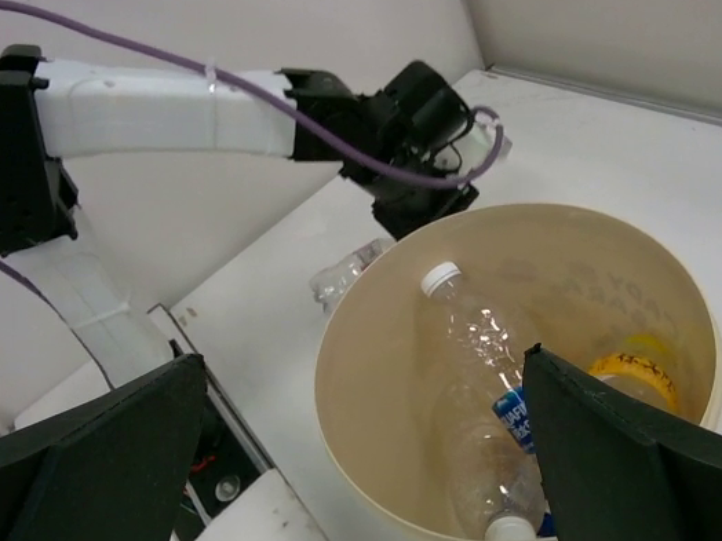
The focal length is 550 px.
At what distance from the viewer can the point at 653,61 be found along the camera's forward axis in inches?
30.48

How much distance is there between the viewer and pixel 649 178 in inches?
26.73

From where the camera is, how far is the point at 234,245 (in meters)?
0.91

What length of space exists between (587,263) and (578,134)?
472 mm

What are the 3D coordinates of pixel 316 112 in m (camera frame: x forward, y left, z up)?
(0.438, 0.035, 0.125)

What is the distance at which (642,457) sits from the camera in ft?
0.25

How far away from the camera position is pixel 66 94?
38.0 centimetres

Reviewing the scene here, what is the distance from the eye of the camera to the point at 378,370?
1.318 feet

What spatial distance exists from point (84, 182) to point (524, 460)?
2.198 feet

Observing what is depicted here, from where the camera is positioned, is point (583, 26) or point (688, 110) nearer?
point (688, 110)

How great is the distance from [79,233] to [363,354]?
0.25m

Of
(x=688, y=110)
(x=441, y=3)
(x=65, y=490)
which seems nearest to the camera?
(x=65, y=490)

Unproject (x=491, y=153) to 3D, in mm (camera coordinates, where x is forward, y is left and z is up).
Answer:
(542, -130, 116)

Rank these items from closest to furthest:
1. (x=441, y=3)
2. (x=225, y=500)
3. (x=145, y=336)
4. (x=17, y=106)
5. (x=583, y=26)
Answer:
(x=17, y=106)
(x=145, y=336)
(x=225, y=500)
(x=583, y=26)
(x=441, y=3)

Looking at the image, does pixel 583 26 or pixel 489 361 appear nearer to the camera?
pixel 489 361

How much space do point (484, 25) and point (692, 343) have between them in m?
0.85

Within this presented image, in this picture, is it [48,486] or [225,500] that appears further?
[225,500]

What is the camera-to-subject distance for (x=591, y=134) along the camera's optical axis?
0.78m

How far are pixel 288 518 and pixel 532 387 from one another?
1.597 feet

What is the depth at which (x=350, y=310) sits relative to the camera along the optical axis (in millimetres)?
384

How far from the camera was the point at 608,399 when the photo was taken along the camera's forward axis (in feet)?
0.33

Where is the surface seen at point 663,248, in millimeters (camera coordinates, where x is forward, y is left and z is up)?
(307, -175, 13)

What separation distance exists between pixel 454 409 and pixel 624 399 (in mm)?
372
